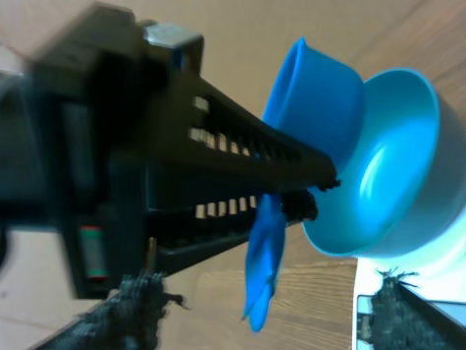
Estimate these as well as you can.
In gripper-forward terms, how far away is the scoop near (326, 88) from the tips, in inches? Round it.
3
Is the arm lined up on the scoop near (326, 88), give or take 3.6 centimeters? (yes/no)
no
